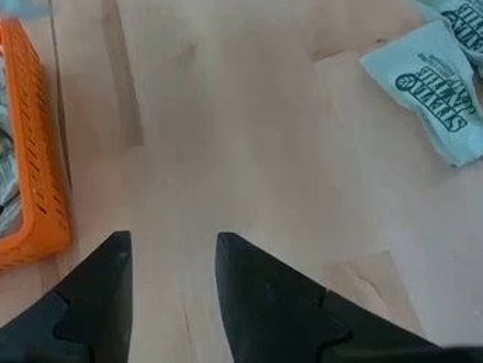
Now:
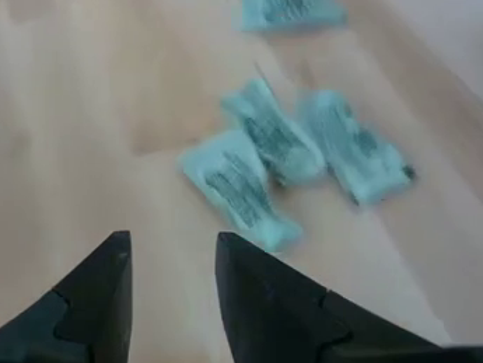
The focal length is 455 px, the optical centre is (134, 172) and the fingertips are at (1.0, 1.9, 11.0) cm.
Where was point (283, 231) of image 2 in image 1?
out of view
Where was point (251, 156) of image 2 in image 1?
[453, 54]
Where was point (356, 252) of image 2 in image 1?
out of view
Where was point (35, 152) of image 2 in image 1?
[203, 62]
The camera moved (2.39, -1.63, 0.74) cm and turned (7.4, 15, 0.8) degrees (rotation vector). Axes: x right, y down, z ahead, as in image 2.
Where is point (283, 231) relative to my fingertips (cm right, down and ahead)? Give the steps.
Match in image 1: out of view, so can't triangulate
Depth by eye: about 19.2 cm
Right of the camera = (x - centre x) * depth / focal length = (283 - 134) * 19.2 / 455 = 6.3 cm
Down from the camera = (y - centre y) * depth / focal length = (231 - 172) * 19.2 / 455 = 2.5 cm
From the fingertips = (right, down, depth) - fingertips = (6.3, 2.5, 19.2) - (1.0, 1.9, 11.0) = (5.3, 0.6, 8.2) cm
Would closing now pinch that exact spot? no
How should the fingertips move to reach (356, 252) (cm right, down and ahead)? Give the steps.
Match in image 1: out of view, so can't triangulate
Depth by eye: about 18.9 cm
Right of the camera = (x - centre x) * depth / focal length = (356 - 134) * 18.9 / 455 = 9.2 cm
Down from the camera = (y - centre y) * depth / focal length = (252 - 172) * 18.9 / 455 = 3.3 cm
From the fingertips = (right, down, depth) - fingertips = (9.2, 3.3, 18.9) - (1.0, 1.9, 11.0) = (8.2, 1.4, 7.9) cm
Would closing now pinch that exact spot? no
